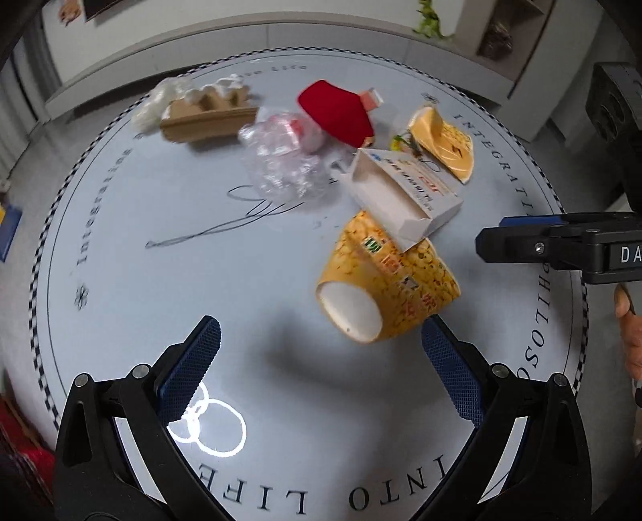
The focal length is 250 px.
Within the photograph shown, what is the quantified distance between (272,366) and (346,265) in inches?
3.19

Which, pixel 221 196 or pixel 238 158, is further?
pixel 238 158

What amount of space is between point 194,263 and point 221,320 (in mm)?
50

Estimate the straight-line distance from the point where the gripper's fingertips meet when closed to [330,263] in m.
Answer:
0.03

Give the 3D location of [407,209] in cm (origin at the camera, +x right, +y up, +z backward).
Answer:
(5.2, 2.9, -14.4)

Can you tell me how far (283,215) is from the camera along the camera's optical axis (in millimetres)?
195

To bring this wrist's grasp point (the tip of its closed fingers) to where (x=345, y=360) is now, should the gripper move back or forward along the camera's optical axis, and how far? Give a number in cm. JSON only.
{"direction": "forward", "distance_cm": 2.2}

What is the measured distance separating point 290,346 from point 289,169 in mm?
124

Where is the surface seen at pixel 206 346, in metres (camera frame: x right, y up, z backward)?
(-0.049, -0.038, -0.092)

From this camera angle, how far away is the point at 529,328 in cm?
16.7

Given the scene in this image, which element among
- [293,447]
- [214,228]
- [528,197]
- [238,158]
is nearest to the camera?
[293,447]

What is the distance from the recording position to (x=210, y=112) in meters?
0.18

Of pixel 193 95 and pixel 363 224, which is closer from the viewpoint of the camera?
pixel 363 224

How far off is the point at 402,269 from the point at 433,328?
0.190 feet

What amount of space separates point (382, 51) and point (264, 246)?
1175 millimetres

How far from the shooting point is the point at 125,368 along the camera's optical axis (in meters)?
0.13

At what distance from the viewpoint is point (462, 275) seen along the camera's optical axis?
0.606ft

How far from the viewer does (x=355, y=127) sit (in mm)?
163

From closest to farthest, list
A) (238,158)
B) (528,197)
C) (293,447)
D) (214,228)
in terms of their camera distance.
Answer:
(293,447) → (214,228) → (238,158) → (528,197)

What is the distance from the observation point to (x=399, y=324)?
13.3 centimetres

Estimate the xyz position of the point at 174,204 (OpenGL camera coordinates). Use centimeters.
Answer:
(-13.5, 4.8, -19.3)

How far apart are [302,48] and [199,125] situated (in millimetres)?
365

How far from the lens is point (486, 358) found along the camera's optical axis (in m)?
0.15

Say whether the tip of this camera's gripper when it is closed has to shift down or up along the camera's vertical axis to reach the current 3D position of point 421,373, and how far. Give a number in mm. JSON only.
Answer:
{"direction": "down", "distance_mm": 47}

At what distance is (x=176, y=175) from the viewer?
0.680ft

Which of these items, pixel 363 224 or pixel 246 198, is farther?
pixel 246 198

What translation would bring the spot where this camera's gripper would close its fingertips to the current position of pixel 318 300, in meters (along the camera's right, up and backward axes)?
(-0.003, 0.005, -0.034)
